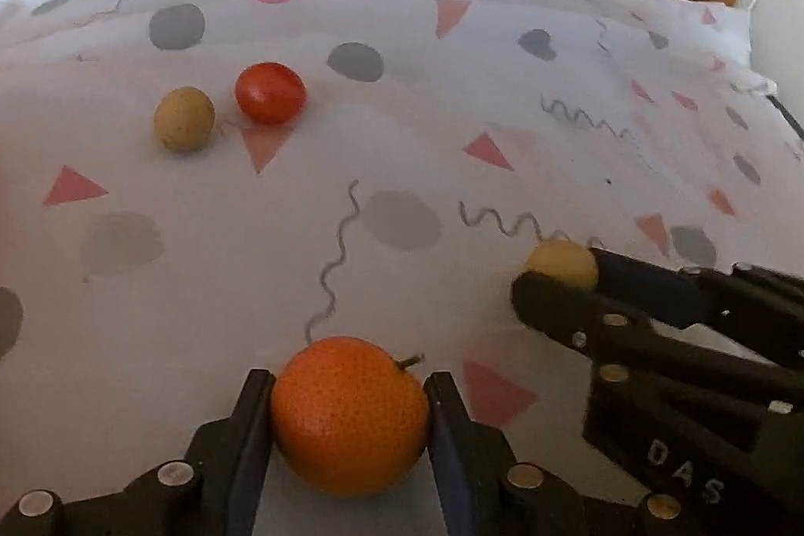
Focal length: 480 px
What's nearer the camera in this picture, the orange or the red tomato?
The orange.
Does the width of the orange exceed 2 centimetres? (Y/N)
Y.
